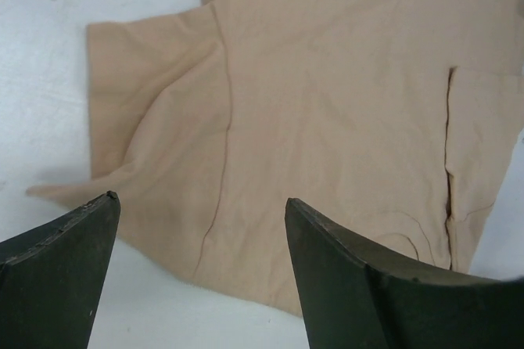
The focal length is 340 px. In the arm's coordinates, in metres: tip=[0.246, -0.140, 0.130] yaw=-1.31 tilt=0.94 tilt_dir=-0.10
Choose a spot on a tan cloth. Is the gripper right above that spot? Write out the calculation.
Tan cloth: at (331, 91)
Spot straight below the gripper: (138, 182)
Gap right in the image: about 0.190 m
Gap up in the image: about 0.085 m
Image right, in the arm's axes = (cos(yaw), sin(yaw)) = (cos(-1.31), sin(-1.31)) = (0.258, -0.966)
Image up, in the arm's axes = (-sin(yaw), cos(yaw)) = (0.966, 0.258)
Move = gap right * image right + gap up * image up = 0.190 * (0.258, -0.966) + 0.085 * (0.966, 0.258) = (0.131, -0.162) m
New position = tip + move = (0.246, -0.140) + (0.131, -0.162) = (0.377, -0.302) m
Length of the move = sqrt(0.131^2 + (-0.162)^2) = 0.208 m
Lined up (within 0.02 m)? 0.208 >= 0.02, so no
